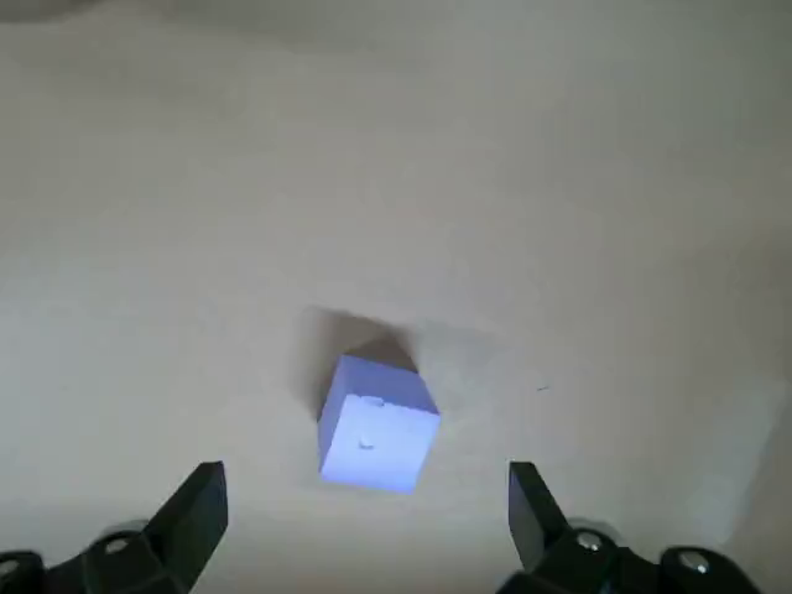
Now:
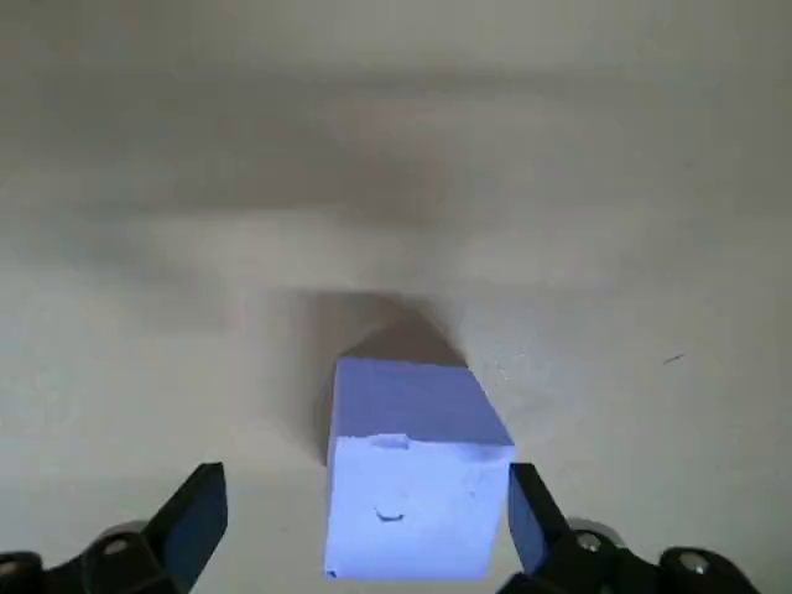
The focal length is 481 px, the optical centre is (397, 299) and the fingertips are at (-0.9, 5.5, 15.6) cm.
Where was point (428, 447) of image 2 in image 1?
[393, 408]
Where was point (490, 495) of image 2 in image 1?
[424, 441]
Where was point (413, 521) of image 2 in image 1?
[379, 450]
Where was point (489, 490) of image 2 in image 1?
[424, 438]
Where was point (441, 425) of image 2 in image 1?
[401, 397]
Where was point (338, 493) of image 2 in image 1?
[339, 428]
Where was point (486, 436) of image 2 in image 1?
[426, 407]
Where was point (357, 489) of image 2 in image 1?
[353, 424]
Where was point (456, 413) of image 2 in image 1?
[411, 395]
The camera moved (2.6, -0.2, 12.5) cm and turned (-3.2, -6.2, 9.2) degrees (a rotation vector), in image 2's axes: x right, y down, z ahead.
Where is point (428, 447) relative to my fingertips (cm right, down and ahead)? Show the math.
In image 1: (393, 408)
Lens distortion: small
Corrected for the turn = (393, 408) rotated by (3.2, 6.2, -9.2) degrees = (460, 376)
Disparity in y = 376 − 447 = -71 px
Pixels from centre = 376 − 299 = 77 px
Depth = (focal length × move down − pixels from centre × move ahead) / disparity = (481 × (-0.2) − 77 × 12.5) / (-71) = (-96.2 − 962.5) / (-71) = -1058.7 / (-71) = 14.9 cm
Right of the camera = (x − centre x) × depth / focal length = (428 − 397) × 14.9 / 481 = 1.0 cm
Down from the camera = (y − centre y) × depth / focal length = (447 − 299) × 14.9 / 481 = 4.6 cm
Offset = (right, down, depth) − fingertips = (1.0, 4.6, 14.9) − (-0.9, 5.5, 15.6) = (1.9, -0.9, -0.7) cm
If I closed now, would that point be between the fingertips? yes
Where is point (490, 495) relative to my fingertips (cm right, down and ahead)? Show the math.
In image 1: (424, 441)
Lens distortion: small
Corrected for the turn = (424, 441) rotated by (3.2, 6.2, -9.2) degrees = (496, 404)
Disparity in y = 404 − 495 = -91 px
Pixels from centre = 404 − 299 = 105 px
Depth = (focal length × move down − pixels from centre × move ahead) / disparity = (481 × (-0.2) − 105 × 12.5) / (-91) = (-96.2 − 1312.5) / (-91) = -1408.7 / (-91) = 15.5 cm
Right of the camera = (x − centre x) × depth / focal length = (490 − 397) × 15.5 / 481 = 3.0 cm
Down from the camera = (y − centre y) × depth / focal length = (495 − 299) × 15.5 / 481 = 6.3 cm
Offset = (right, down, depth) − fingertips = (3.0, 6.3, 15.5) − (-0.9, 5.5, 15.6) = (3.9, 0.8, -0.1) cm
If I closed now, would that point be between the fingertips? maybe
